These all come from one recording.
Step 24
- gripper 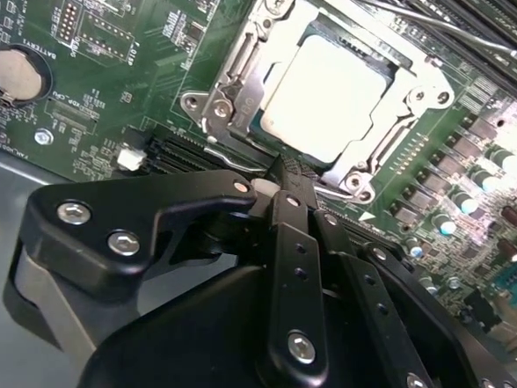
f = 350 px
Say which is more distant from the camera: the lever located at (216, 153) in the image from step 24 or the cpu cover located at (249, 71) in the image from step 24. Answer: the lever
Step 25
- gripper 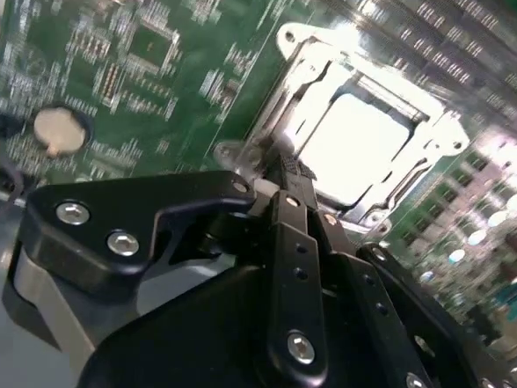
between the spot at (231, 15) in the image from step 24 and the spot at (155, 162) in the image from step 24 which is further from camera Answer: the spot at (155, 162) in the image from step 24
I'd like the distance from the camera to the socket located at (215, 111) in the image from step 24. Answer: 14.7 cm
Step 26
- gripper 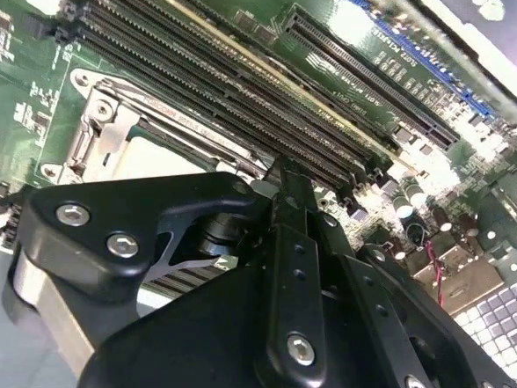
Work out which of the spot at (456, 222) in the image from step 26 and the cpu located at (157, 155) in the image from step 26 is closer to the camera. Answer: the cpu located at (157, 155) in the image from step 26
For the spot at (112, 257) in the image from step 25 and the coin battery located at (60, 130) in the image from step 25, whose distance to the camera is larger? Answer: the coin battery located at (60, 130) in the image from step 25
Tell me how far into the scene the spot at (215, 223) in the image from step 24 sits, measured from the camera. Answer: 10.6 cm
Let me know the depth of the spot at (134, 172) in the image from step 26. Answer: 16.7 cm
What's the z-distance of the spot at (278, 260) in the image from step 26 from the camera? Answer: 8.3 cm
